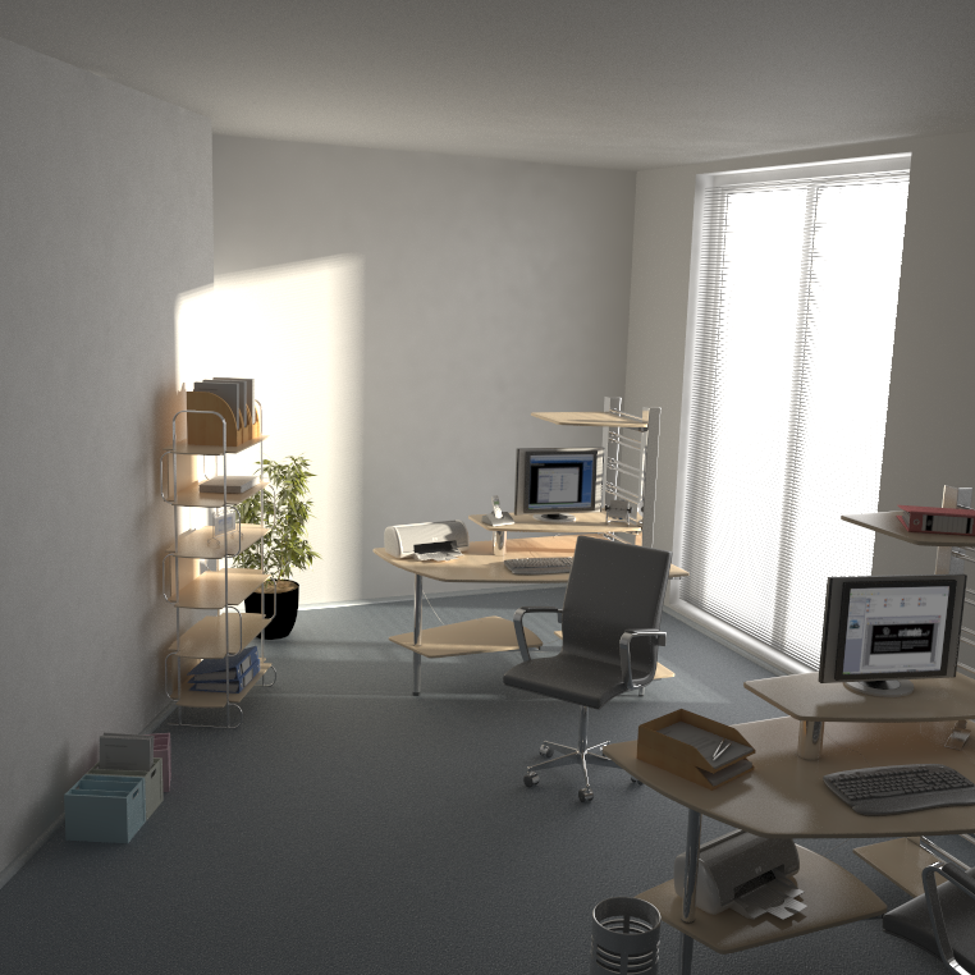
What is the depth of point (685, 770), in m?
3.66
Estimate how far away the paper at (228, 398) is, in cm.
555.8
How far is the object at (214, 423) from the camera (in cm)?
554.2
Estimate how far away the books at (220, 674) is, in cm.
584.1
